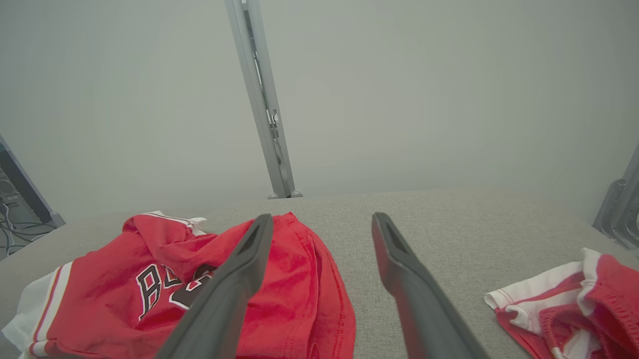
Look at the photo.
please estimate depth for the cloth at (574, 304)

18.1 centimeters

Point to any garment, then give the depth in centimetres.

(165, 283), 26.6 centimeters

